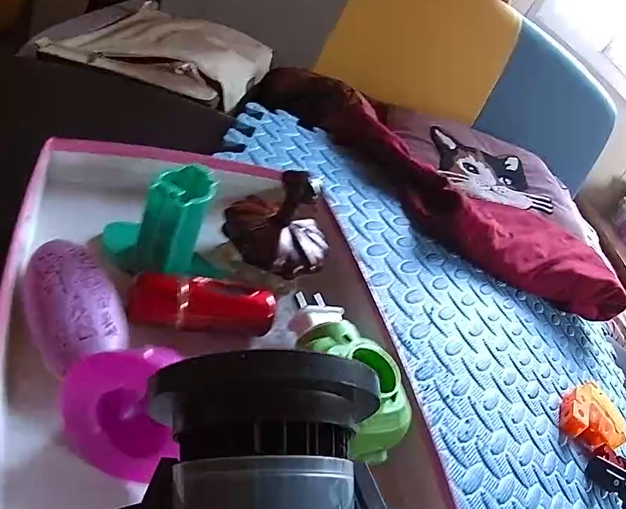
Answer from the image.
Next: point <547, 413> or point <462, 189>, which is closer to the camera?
point <547, 413>

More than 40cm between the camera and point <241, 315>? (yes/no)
no

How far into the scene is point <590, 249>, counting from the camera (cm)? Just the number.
52.3

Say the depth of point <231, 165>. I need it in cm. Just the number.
29.5

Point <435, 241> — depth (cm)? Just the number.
42.5

